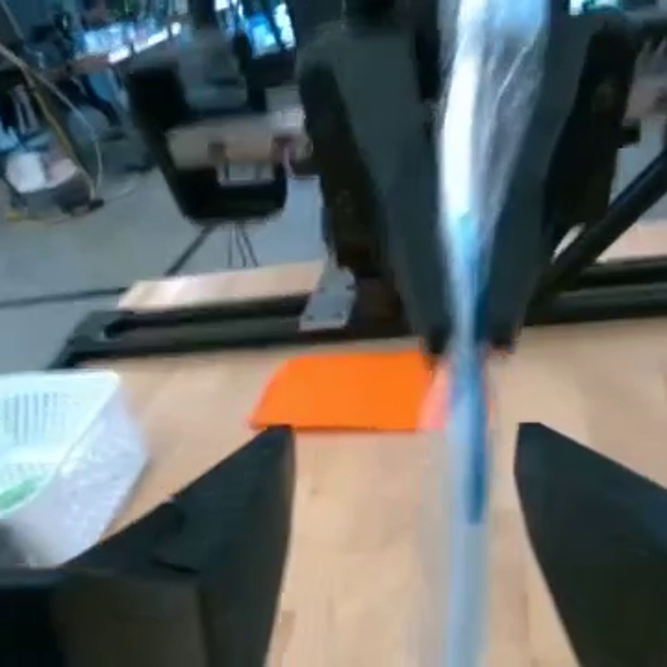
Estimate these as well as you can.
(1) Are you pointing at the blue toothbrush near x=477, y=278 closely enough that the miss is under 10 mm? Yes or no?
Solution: No
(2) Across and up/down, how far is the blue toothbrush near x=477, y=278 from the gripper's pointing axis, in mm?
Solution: right 13 and up 29
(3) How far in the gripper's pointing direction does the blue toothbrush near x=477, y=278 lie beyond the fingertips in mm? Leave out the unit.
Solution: 7
